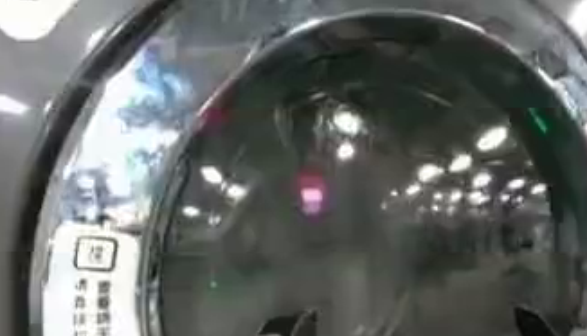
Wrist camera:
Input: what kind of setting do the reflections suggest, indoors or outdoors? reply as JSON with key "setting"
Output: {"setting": "indoors"}
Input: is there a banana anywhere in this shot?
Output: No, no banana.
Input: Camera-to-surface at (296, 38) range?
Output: 48.1 cm
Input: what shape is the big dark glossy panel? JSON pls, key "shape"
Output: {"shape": "round"}
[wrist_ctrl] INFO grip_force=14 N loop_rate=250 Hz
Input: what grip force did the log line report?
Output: The log reported a grip force of 14 N.
